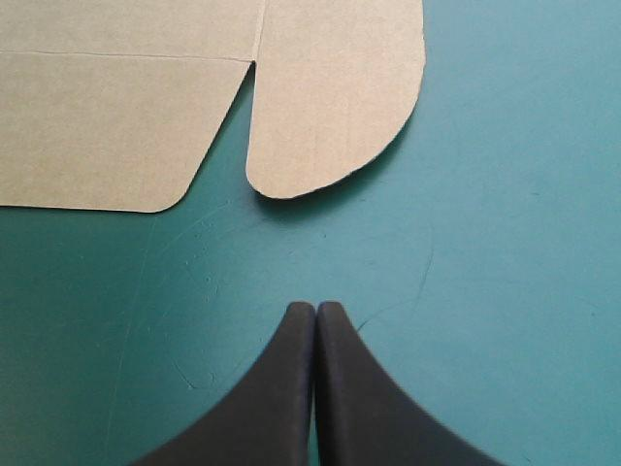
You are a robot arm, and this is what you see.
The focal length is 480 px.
The surface at (616, 83) to the surface at (293, 413), how far (millimetres)? Return JSON.
Answer: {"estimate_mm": 272}
From this vantage point, how far off is the surface at (217, 441) (millimetres)? Return JSON.
Answer: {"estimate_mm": 63}
How far away from the viewer does the surface at (501, 20) sit (millimetres)? Return JSON.
Answer: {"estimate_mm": 282}
